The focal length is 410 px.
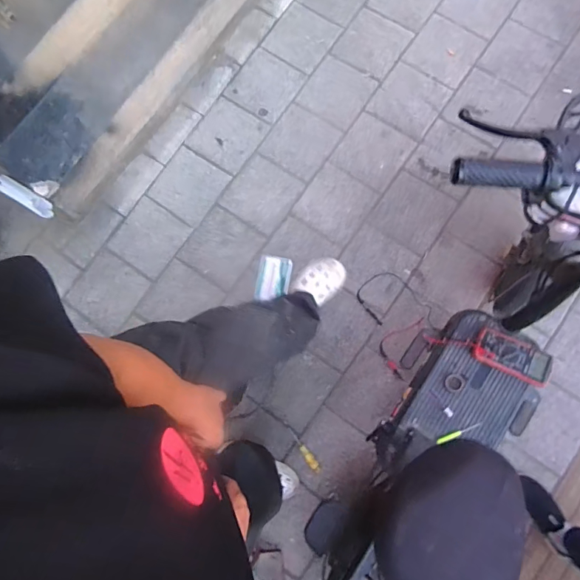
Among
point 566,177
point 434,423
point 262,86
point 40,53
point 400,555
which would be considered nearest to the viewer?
point 566,177

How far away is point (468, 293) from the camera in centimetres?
131.1

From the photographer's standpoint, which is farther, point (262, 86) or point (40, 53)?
point (262, 86)

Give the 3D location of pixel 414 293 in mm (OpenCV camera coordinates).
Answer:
(394, 12, 1310)

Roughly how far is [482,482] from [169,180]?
122.6cm

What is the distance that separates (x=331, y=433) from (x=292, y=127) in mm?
1025

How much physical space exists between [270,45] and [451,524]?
151.5 cm

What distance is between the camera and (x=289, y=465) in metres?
1.326

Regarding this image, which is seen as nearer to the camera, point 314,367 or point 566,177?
point 566,177

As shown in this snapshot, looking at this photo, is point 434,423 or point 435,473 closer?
point 435,473

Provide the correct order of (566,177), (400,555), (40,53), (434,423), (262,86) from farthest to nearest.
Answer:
(262,86) → (40,53) → (434,423) → (400,555) → (566,177)

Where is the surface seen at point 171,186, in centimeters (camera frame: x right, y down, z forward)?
(-39.5, -34.5, 138.9)

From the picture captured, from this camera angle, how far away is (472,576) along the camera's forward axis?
24.39 inches

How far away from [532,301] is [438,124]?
77.7 cm

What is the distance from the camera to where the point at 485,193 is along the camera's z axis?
134.2 centimetres

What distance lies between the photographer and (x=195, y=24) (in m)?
1.335

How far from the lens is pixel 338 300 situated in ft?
4.336

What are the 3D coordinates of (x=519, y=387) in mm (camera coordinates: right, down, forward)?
(560, 239, 1002)

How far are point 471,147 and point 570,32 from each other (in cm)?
60.6

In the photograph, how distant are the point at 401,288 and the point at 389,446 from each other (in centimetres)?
51.2

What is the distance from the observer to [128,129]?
1319mm

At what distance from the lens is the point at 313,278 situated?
1153 mm

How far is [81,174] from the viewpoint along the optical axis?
124.4 centimetres
